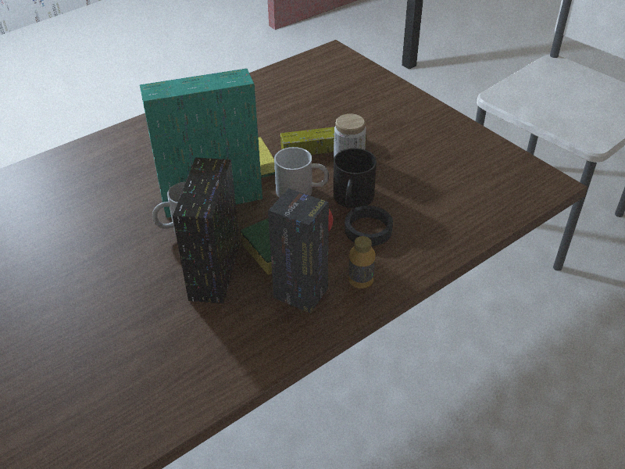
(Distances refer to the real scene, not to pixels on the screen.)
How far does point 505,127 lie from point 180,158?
1.841m

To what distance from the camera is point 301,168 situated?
1.433 metres

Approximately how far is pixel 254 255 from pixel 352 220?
0.220 meters

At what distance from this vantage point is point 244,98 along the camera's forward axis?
1.321 m

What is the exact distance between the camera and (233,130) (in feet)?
4.464

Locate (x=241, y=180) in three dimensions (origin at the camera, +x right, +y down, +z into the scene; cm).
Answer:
(-14.6, -11.1, 144.4)

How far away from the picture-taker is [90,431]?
1.088m

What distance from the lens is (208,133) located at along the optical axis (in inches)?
53.06

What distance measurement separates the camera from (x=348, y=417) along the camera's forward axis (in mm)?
1874

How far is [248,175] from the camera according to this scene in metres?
1.442

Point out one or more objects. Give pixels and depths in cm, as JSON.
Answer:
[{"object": "bottle", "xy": [362, 263], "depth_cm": 126.1}, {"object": "box", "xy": [299, 248], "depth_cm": 116.5}]

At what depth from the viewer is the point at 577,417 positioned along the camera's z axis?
1871mm

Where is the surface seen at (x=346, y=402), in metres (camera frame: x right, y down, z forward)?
(0.092, 0.452, 1.910)

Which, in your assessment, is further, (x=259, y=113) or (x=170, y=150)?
(x=259, y=113)

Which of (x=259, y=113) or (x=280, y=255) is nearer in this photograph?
(x=280, y=255)

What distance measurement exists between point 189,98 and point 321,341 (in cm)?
49.7

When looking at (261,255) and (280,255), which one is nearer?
(280,255)

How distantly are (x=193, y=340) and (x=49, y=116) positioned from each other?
6.760 ft
